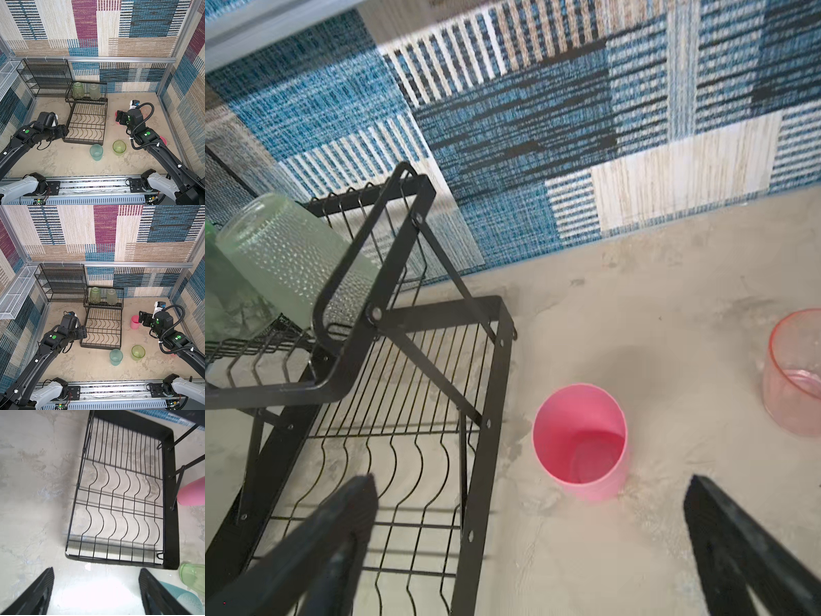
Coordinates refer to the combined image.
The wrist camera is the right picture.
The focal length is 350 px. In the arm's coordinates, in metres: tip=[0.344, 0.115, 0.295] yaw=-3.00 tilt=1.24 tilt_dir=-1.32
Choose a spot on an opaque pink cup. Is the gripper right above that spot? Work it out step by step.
Opaque pink cup: at (579, 444)
Where the gripper would land: (630, 600)
Error right in the picture ≈ -0.027 m
Error up in the picture ≈ 0.123 m
Picture right, in the arm's axes = (cos(yaw), sin(yaw)) = (cos(-3.00), sin(-3.00)) = (-0.990, -0.141)
Picture up, in the arm's axes = (-sin(yaw), cos(yaw)) = (0.141, -0.990)
Move = error right * picture right + error up * picture up = -0.027 * (-0.990, -0.141) + 0.123 * (0.141, -0.990) = (0.044, -0.118) m
Target = tip + move = (0.344, 0.115) + (0.044, -0.118) = (0.388, -0.003) m
Distance to move = sqrt(0.044^2 + (-0.118)^2) = 0.126 m
Lined up (within 0.02 m)? 0.126 >= 0.02, so no
